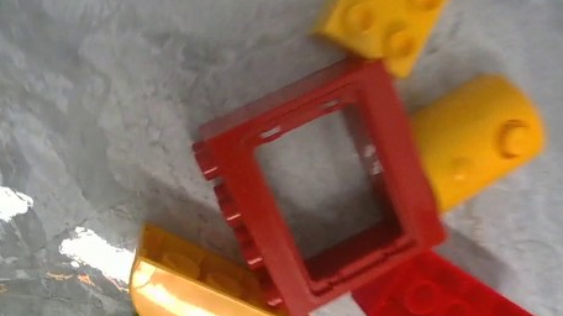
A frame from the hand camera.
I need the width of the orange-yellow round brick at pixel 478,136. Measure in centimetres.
4.3
